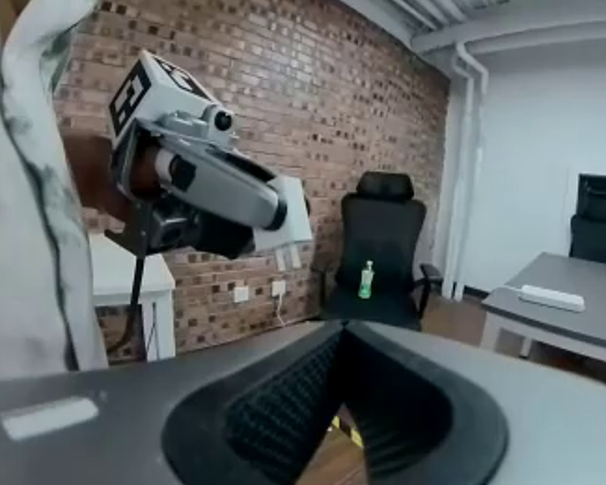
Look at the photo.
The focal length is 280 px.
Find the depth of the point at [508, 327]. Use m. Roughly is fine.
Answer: 0.71 meters.
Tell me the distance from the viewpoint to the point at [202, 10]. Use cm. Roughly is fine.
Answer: 104 centimeters.
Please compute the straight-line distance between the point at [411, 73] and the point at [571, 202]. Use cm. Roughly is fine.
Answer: 171 centimeters.
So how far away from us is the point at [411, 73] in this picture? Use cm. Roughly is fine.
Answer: 196 centimeters.
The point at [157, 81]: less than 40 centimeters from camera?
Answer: Yes.
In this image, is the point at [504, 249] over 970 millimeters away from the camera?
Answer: Yes.
